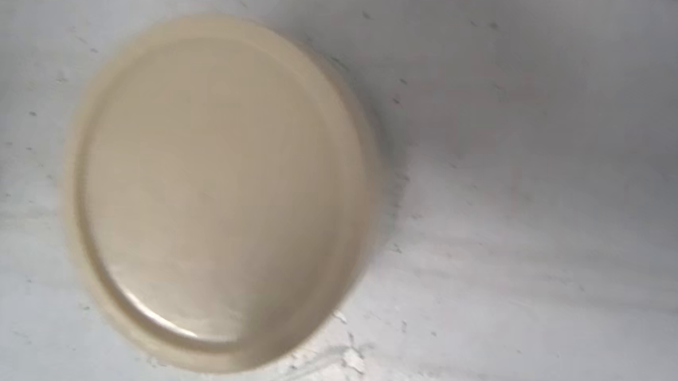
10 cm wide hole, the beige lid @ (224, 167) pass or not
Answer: Yes.
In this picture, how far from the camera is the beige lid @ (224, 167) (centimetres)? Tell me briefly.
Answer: 12.4 cm, roughly.
